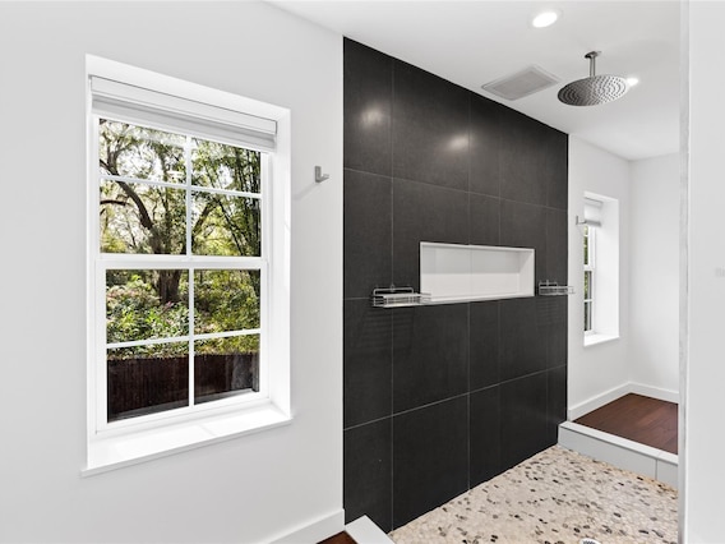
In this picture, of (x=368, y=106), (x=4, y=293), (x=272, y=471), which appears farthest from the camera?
(x=368, y=106)

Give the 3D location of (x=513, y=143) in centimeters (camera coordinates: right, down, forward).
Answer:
(109, -92, 299)

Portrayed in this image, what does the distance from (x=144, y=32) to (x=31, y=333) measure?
3.76ft

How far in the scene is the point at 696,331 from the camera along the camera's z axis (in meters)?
0.23

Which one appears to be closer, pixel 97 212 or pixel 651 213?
pixel 97 212

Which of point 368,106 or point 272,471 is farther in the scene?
point 368,106

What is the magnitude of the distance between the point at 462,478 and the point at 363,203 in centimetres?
183

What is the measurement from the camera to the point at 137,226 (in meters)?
1.70

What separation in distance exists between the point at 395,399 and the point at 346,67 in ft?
5.76

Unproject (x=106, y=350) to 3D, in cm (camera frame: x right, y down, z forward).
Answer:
(-103, 32, 162)

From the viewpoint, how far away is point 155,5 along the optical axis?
153cm

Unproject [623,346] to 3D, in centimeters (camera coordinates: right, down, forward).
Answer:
(270, 78, 433)

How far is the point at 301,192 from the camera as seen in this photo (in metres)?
1.90

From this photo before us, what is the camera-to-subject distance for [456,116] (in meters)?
2.61

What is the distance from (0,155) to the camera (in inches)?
49.6

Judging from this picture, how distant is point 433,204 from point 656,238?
10.4ft

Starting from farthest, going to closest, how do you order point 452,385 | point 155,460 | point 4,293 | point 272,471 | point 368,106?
point 452,385 → point 368,106 → point 272,471 → point 155,460 → point 4,293

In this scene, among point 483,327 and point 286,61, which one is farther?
point 483,327

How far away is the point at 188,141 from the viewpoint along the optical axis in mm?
1808

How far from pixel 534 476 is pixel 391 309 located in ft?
5.35

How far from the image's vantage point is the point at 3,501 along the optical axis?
1.27 metres

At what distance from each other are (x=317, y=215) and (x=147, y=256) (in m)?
0.76

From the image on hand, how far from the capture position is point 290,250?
1.88 m
